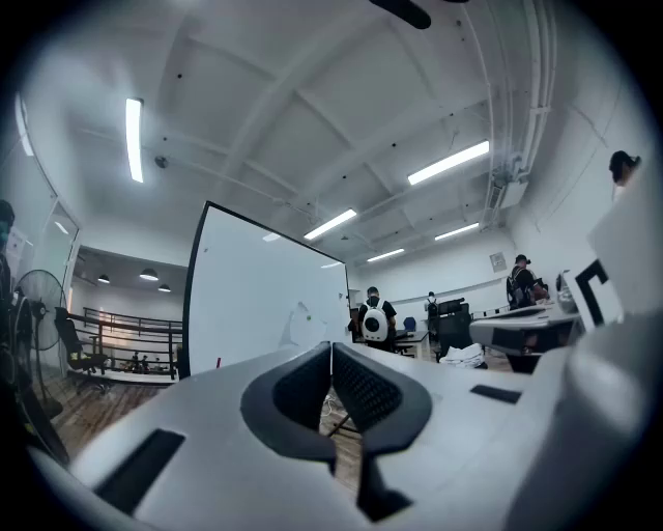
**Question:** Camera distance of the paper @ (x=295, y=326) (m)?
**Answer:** I'd estimate 0.833 m.

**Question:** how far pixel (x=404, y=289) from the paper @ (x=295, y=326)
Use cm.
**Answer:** 579.7 cm or so.

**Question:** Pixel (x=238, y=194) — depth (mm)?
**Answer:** Looks like 3108 mm.

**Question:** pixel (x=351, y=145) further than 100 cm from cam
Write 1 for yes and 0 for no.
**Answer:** 1

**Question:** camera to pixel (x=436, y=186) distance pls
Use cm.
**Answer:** Estimated at 277.2 cm.

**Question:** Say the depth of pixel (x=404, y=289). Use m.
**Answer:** Around 5.736 m.

